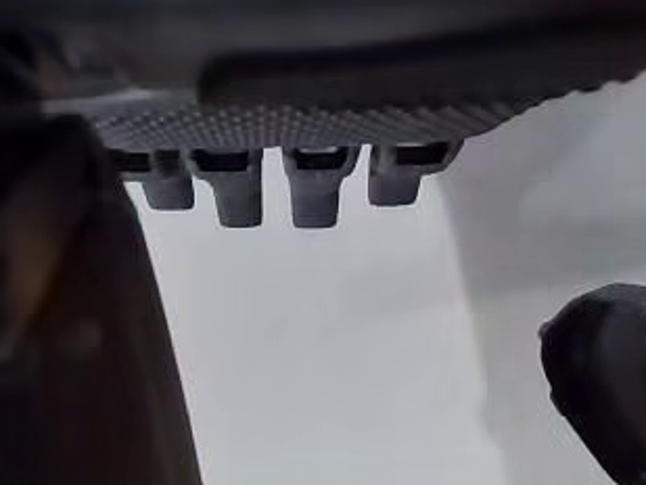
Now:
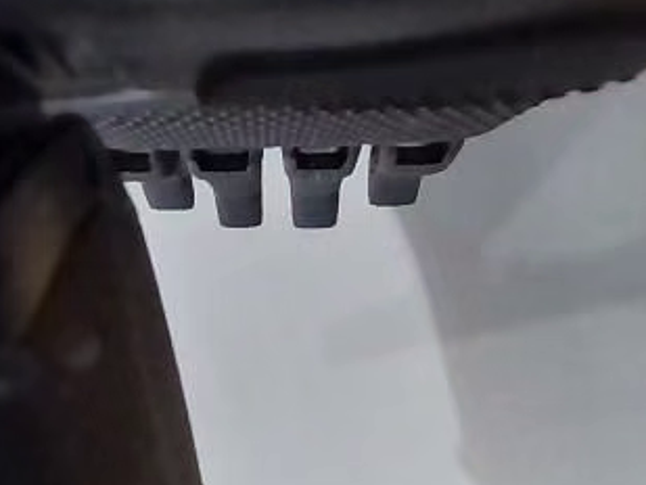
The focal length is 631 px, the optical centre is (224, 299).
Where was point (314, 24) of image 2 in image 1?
on the gripper
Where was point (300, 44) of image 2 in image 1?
on the gripper
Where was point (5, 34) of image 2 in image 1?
on the gripper
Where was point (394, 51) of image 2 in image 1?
on the gripper
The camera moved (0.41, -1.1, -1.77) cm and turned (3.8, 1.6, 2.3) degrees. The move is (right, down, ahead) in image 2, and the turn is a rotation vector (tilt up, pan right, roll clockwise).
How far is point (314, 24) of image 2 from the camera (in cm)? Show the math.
Match in image 1: it moves with the camera, so can't triangulate
Depth by eye: about 5.4 cm
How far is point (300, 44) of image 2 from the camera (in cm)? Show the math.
Match in image 1: it moves with the camera, so can't triangulate
Depth by eye: about 5.5 cm
